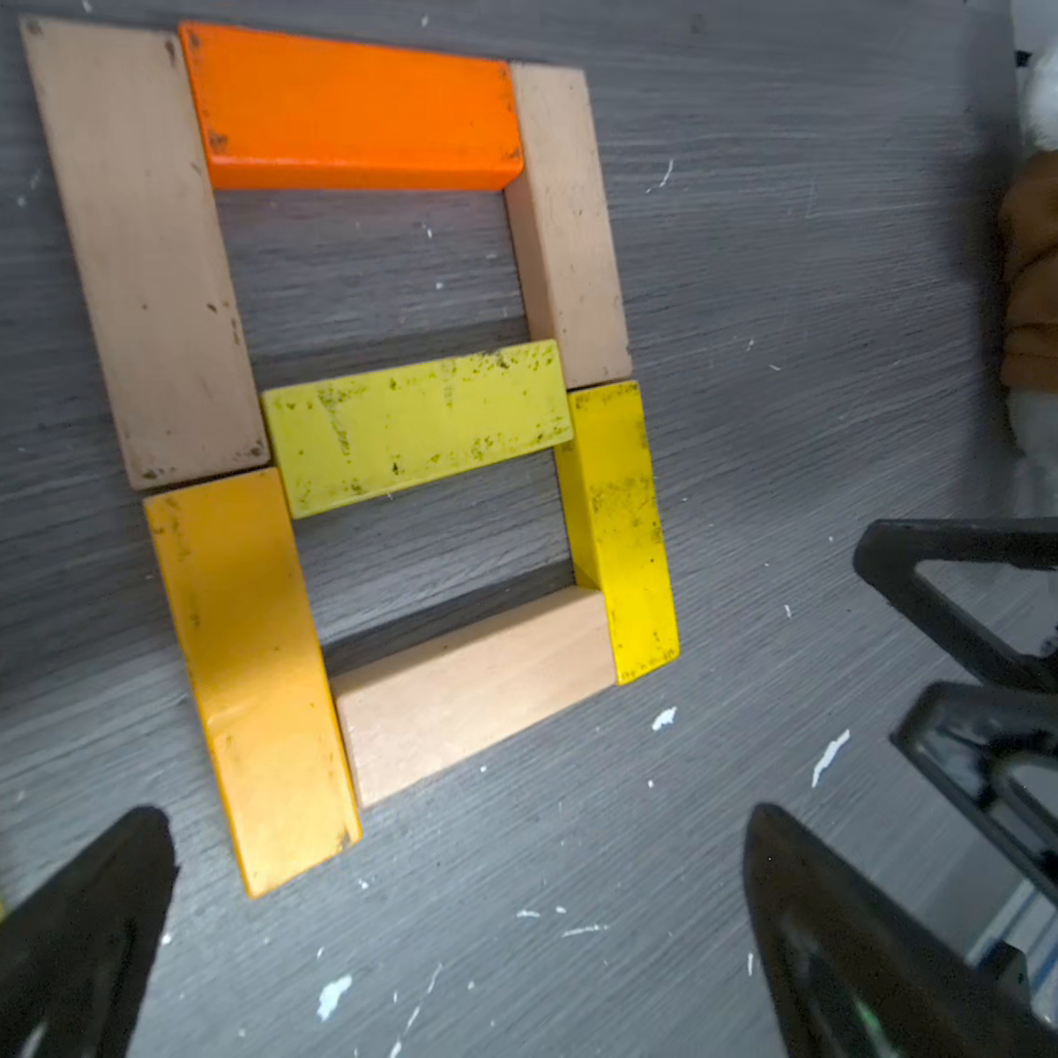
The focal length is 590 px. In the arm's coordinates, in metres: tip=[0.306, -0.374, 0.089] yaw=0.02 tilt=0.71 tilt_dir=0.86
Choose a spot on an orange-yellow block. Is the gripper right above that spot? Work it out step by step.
Orange-yellow block: at (324, 115)
Spot straight below the gripper: (328, 738)
Error right in the picture ~ -0.003 m
Error up in the picture ~ 0.143 m
Picture right, in the arm's axes = (cos(yaw), sin(yaw)) = (cos(0.02), sin(0.02)) = (1.000, 0.020)
Picture up, in the arm's axes = (-sin(yaw), cos(yaw)) = (-0.020, 1.000)
Move = error right * picture right + error up * picture up = -0.003 * (1.000, 0.020) + 0.143 * (-0.020, 1.000) = (-0.006, 0.143) m
New position = tip + move = (0.306, -0.374) + (-0.006, 0.143) = (0.300, -0.231) m
Length of the move = sqrt((-0.006)**2 + 0.143**2) = 0.143 m
Lined up (within 0.02 m)? 0.143 >= 0.02, so no
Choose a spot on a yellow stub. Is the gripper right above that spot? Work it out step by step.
Yellow stub: at (383, 431)
Spot straight below the gripper: (328, 738)
Error right in the picture ~ 0.013 m
Error up in the picture ~ 0.072 m
Picture right, in the arm's axes = (cos(yaw), sin(yaw)) = (cos(0.02), sin(0.02)) = (1.000, 0.020)
Picture up, in the arm's axes = (-sin(yaw), cos(yaw)) = (-0.020, 1.000)
Move = error right * picture right + error up * picture up = 0.013 * (1.000, 0.020) + 0.072 * (-0.020, 1.000) = (0.012, 0.072) m
New position = tip + move = (0.306, -0.374) + (0.012, 0.072) = (0.318, -0.302) m
Length of the move = sqrt(0.012**2 + 0.072**2) = 0.073 m
Lined up (within 0.02 m)? 0.073 >= 0.02, so no
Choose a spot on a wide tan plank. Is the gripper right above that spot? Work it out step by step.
Wide tan plank: at (118, 112)
Spot straight below the gripper: (328, 738)
Error right in the picture ~ -0.047 m
Error up in the picture ~ 0.129 m
Picture right, in the arm's axes = (cos(yaw), sin(yaw)) = (cos(0.02), sin(0.02)) = (1.000, 0.020)
Picture up, in the arm's axes = (-sin(yaw), cos(yaw)) = (-0.020, 1.000)
Move = error right * picture right + error up * picture up = -0.047 * (1.000, 0.020) + 0.129 * (-0.020, 1.000) = (-0.050, 0.128) m
New position = tip + move = (0.306, -0.374) + (-0.050, 0.128) = (0.256, -0.246) m
Length of the move = sqrt((-0.050)**2 + 0.128**2) = 0.137 m
Lined up (within 0.02 m)? 0.137 >= 0.02, so no
